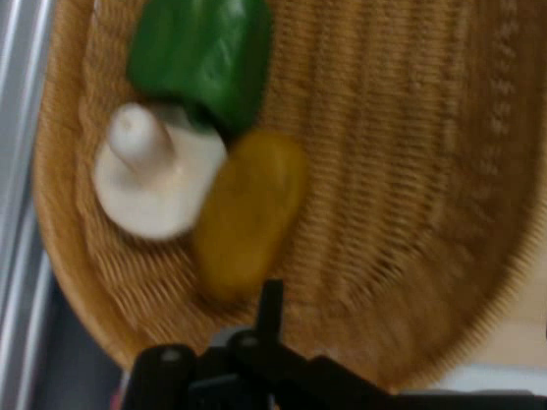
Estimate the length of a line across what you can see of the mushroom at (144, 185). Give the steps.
Actual span ≈ 7.2 cm
Edges: (124, 229), (182, 110)
Span in pixels = √((182 − 124)² + (229 − 110)²) = 132 px
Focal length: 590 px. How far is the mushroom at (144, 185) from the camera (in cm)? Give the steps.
Depth = focal length × actual span ÷ span in pixels = 590 × 7.2 ÷ 132 = 32.2 cm
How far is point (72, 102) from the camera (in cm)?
33.0
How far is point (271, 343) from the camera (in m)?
0.13
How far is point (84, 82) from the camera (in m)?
0.34
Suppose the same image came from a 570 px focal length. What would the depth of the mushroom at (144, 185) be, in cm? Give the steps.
Depth = focal length × actual span ÷ span in pixels = 570 × 7.2 ÷ 132 = 31.1 cm
